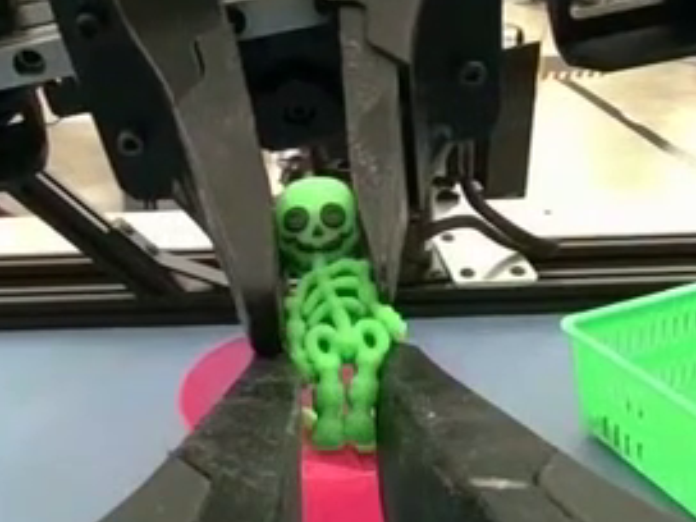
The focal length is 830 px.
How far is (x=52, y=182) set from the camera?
1.521 ft

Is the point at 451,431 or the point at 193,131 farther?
the point at 193,131

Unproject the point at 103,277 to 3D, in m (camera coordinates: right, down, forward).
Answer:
(-0.157, 0.011, 0.520)

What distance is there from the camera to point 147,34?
13.3cm

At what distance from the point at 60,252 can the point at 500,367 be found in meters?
0.293

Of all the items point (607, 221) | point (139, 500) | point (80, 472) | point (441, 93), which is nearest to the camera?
point (139, 500)

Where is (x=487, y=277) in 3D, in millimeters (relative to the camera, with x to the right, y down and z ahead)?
(82, 10, 513)

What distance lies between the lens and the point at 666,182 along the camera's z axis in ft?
9.640

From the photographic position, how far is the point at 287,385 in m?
0.091

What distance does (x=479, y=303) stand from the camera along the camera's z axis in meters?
0.512

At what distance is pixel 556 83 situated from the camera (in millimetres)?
4191

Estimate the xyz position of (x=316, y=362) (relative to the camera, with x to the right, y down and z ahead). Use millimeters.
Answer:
(-4, 12, 102)

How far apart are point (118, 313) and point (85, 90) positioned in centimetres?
36.3

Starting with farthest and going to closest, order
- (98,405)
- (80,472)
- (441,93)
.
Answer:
(98,405), (80,472), (441,93)

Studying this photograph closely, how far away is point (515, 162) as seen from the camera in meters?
2.699

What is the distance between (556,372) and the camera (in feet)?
1.497

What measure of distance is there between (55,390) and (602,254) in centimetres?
34.9

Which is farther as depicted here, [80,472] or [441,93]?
[80,472]

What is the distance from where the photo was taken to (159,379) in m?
0.446

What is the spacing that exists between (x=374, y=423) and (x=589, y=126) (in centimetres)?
367.7

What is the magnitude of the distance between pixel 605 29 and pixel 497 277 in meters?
0.330

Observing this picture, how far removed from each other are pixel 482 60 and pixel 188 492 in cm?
11.6

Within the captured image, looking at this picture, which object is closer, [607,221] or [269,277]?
[269,277]
